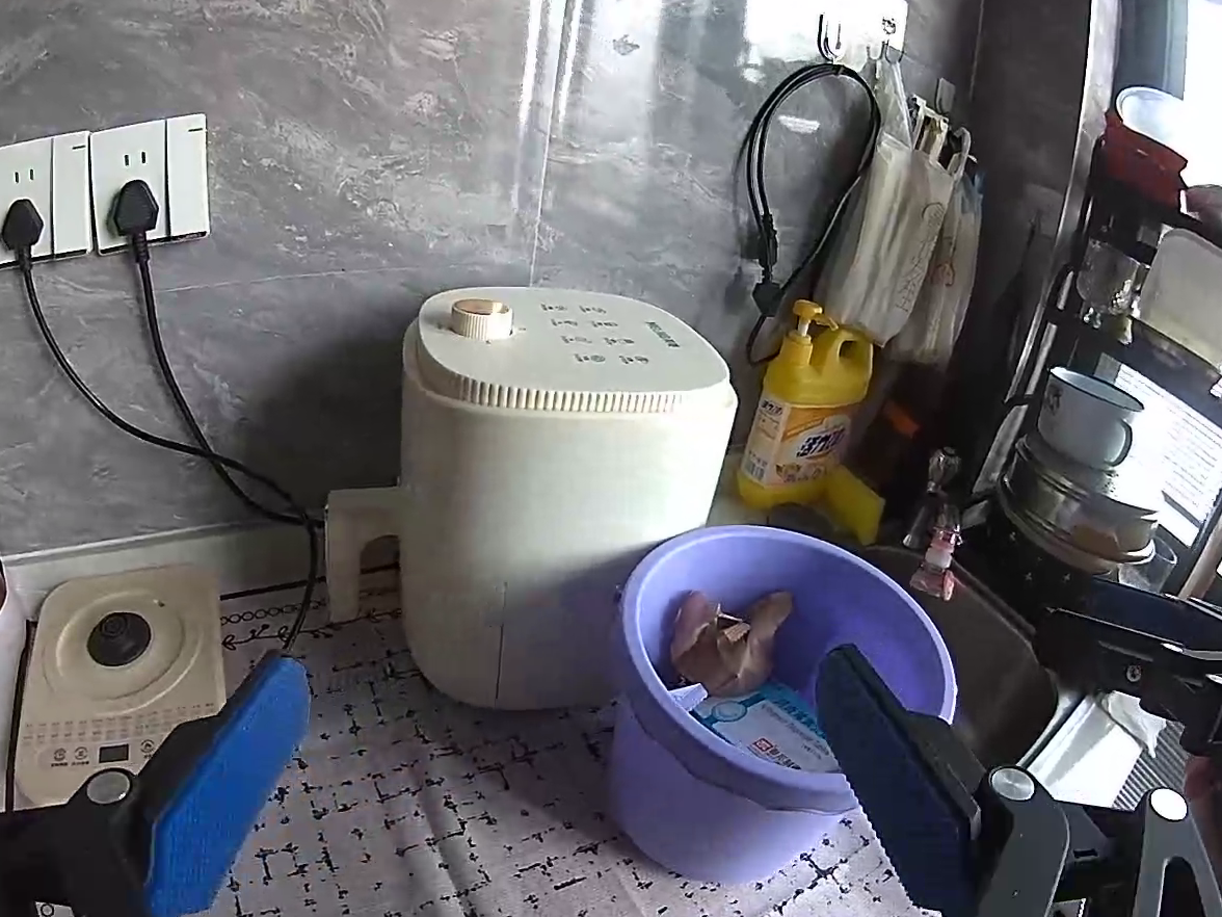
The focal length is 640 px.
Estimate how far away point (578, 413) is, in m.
0.32
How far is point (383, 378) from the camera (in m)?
0.51
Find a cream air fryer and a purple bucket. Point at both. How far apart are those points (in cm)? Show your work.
Cream air fryer: pixel (567, 425), depth ≈ 32.2 cm
Purple bucket: pixel (717, 815), depth ≈ 28.1 cm
Offset across the image ≈ 20.9 cm
Depth offset = 32.2 - 28.1 = 4.1 cm
Straight-line distance = √(offset across the image² + depth offset²) = √(20.9² + 4.1²) = 21.3 cm
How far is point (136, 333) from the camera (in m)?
0.39
